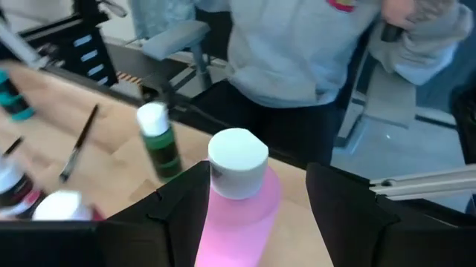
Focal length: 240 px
- Suppose the picture is reflected across a vertical line. Would the green bottle at <161, 141> then sit to the left or right of the white cap at <238, 154>?
A) right B) left
- A
- If you stood in front of the camera looking at it, would the green bottle at <161, 141> be on your left?
A) no B) yes
- A
- If a flash went off at the camera, which object would its light reach last, the green bottle at <161, 141> or the white cap at <238, 154>?
A) the white cap B) the green bottle
- B
- A rope from the camera is just long enough to reach the white cap at <238, 154>. Would it reach the green bottle at <161, 141> too?
A) yes B) no
- B
